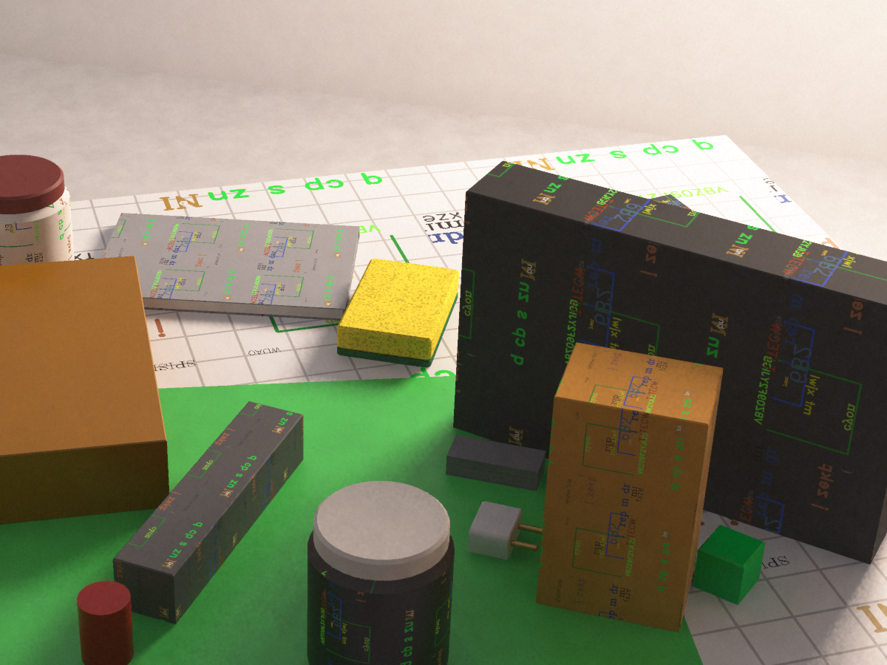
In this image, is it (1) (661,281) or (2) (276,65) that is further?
(2) (276,65)

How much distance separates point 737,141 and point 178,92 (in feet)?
3.912

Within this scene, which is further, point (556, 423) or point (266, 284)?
point (266, 284)

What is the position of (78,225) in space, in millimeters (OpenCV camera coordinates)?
(-311, -91, 1532)

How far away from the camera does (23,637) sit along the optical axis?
1.083m

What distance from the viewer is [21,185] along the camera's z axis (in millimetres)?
1373

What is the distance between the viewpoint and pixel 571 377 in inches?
42.01

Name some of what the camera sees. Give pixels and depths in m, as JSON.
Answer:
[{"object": "book", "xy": [239, 264], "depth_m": 1.463}, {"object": "box", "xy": [626, 485], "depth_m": 1.066}]

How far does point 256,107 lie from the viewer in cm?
380.7

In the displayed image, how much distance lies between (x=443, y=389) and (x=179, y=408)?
0.195 meters

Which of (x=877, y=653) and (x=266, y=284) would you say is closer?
(x=877, y=653)

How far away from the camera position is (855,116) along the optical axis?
3.667 metres

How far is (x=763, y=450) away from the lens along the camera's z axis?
1.175 m

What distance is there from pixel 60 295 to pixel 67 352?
80mm

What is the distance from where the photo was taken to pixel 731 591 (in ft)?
3.721

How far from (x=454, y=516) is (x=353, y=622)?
203mm

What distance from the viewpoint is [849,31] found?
3580 millimetres

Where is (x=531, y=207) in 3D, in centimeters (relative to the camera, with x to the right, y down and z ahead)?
(5.7, -8.2, 117.7)
